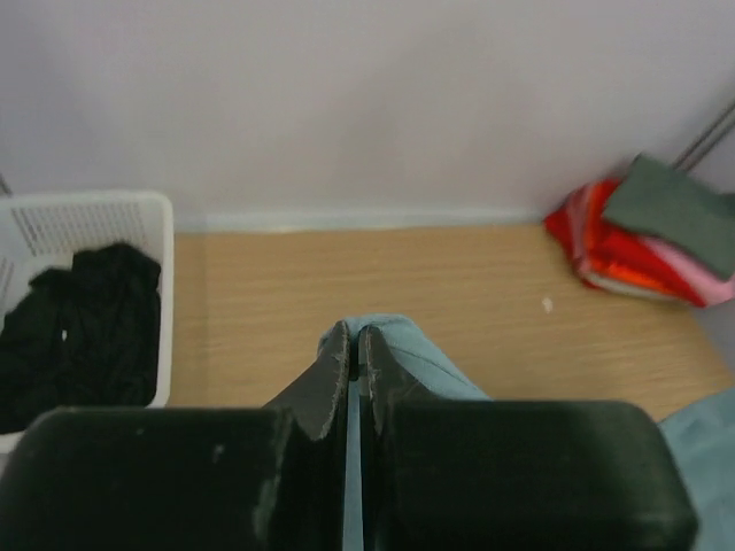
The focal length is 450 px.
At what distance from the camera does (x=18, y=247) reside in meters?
0.642

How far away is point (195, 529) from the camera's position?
2.9cm

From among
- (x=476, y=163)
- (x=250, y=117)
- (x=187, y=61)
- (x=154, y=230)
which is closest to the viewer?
(x=187, y=61)

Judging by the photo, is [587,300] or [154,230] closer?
[154,230]

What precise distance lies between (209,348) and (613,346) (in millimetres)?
665

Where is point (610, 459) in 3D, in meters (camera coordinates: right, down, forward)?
(0.017, 0.013, 0.031)

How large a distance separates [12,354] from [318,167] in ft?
1.591

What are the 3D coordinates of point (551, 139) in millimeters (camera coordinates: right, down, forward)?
(318, -240, 777)

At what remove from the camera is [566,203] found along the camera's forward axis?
3.039ft

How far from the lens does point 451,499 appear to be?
0.098 feet

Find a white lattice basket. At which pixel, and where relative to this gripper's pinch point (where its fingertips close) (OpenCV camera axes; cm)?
(92,218), offset (-39.7, -10.4, 49.9)

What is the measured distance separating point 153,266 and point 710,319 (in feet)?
3.232

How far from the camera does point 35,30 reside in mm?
487

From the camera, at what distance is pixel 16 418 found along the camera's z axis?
51.3 centimetres

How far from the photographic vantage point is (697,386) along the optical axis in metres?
0.758

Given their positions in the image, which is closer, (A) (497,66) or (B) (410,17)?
(B) (410,17)

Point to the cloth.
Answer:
(396,344)

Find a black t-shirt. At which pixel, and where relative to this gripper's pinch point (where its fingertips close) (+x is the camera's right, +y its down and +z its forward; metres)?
(80, 327), offset (-0.374, 0.047, 0.436)

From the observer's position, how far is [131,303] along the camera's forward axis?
24.31 inches

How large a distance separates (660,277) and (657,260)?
0.119ft
